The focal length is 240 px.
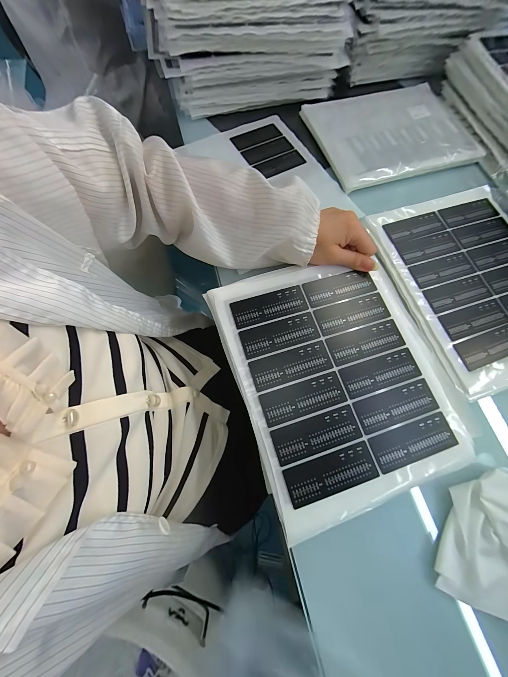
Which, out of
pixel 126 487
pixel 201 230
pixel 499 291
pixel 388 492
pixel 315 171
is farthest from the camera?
pixel 315 171

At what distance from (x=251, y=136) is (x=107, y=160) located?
295 millimetres

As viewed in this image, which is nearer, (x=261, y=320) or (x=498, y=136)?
(x=261, y=320)

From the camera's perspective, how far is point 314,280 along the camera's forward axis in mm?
312

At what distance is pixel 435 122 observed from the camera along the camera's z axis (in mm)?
432

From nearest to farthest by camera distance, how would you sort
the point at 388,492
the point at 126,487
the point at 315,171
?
the point at 126,487, the point at 388,492, the point at 315,171

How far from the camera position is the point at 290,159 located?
42.4 cm

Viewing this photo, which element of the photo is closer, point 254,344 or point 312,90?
point 254,344

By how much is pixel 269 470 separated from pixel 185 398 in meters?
0.156

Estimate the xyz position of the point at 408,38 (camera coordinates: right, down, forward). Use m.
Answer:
(0.274, -0.533, 0.423)

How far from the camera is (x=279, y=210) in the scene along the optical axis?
0.279 metres

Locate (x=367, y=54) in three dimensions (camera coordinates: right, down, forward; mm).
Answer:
(214, -533, 448)

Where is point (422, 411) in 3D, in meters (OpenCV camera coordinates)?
(0.188, 0.082, 0.266)

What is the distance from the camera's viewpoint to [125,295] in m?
0.315

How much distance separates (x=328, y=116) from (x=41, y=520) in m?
0.660

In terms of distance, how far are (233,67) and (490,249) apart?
19.30 inches

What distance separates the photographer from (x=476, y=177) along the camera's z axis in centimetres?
43.9

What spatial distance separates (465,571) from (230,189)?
487 mm

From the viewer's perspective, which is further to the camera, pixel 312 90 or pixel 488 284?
pixel 312 90

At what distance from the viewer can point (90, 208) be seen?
9.81 inches

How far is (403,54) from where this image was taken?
45.4 cm

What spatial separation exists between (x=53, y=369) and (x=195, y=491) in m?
0.258

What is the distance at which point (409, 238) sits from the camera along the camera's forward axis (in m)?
0.345
